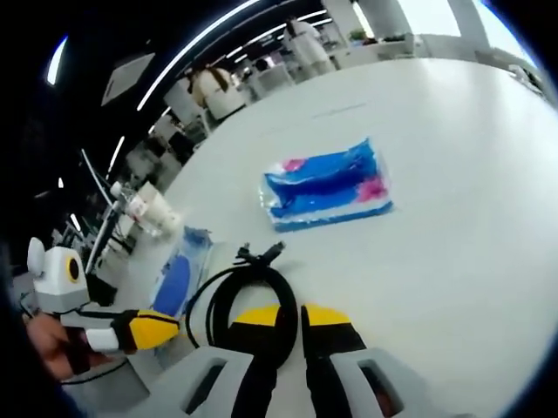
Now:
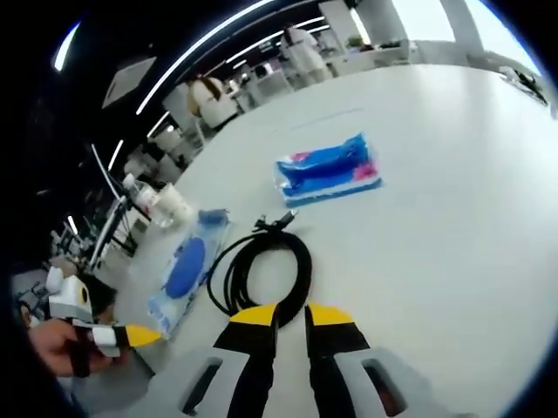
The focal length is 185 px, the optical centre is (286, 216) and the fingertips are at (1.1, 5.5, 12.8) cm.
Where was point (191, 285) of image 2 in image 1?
[175, 310]
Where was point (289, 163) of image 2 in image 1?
[280, 175]
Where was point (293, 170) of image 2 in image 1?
[283, 184]
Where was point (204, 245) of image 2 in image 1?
[189, 265]
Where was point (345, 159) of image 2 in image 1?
[348, 172]
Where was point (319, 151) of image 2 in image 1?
[318, 158]
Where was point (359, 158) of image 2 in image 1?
[365, 171]
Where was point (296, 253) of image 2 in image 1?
[278, 294]
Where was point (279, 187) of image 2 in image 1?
[266, 206]
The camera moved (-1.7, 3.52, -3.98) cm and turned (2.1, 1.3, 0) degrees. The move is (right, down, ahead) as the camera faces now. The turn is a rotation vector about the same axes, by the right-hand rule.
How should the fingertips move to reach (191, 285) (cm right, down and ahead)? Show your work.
Match in image 1: (175, 310)
Lens distortion: too large to triangulate
Depth ≈ 22.2 cm
Right of the camera ≈ -13.4 cm
Down from the camera ≈ 9.6 cm
Offset = (right, down, depth) - fingertips = (-13.4, 9.6, 22.2) - (1.1, 5.5, 12.8) = (-14.5, 4.1, 9.4) cm
Is that point where the fingertips would close? no
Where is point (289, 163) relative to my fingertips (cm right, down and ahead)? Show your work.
Match in image 1: (280, 175)
Lens distortion: too large to triangulate
Depth ≈ 24.8 cm
Right of the camera ≈ 0.4 cm
Down from the camera ≈ -7.4 cm
Offset = (right, down, depth) - fingertips = (0.4, -7.4, 24.8) - (1.1, 5.5, 12.8) = (-0.7, -12.9, 12.0) cm
Is that point where the fingertips would close? no
